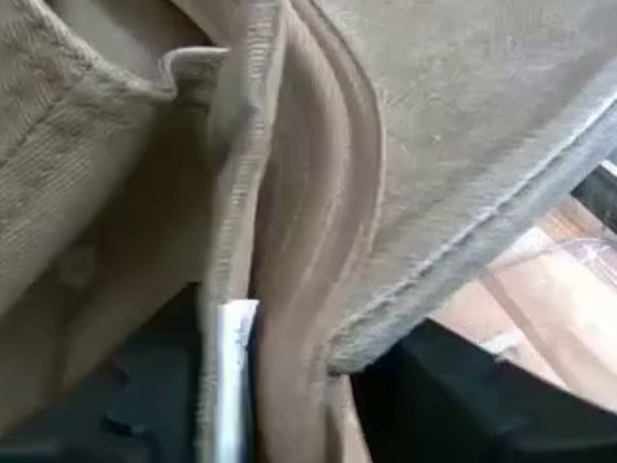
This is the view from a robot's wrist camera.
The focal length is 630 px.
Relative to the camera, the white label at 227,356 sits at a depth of 8.4 centimetres.
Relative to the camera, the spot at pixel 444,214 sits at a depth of 8.9 centimetres.
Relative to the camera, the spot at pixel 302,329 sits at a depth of 8.4 centimetres.
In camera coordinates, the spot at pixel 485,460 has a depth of 6.4 centimetres.
